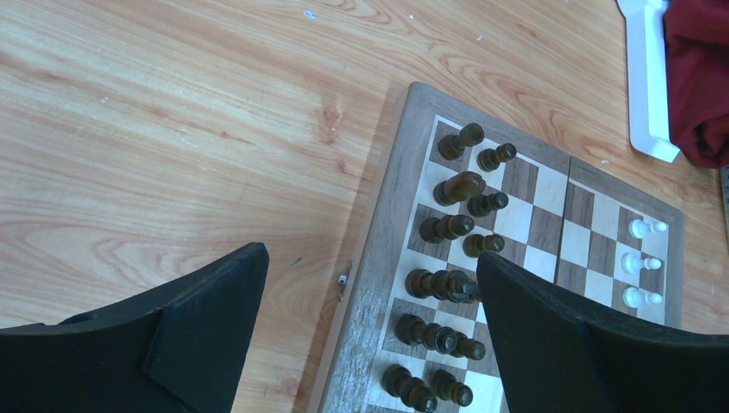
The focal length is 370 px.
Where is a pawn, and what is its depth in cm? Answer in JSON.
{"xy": [492, 157], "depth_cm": 24.8}
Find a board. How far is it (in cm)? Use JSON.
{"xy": [560, 224], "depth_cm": 27.6}
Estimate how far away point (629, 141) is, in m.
0.36
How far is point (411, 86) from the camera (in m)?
0.25
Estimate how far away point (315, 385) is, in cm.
21.6
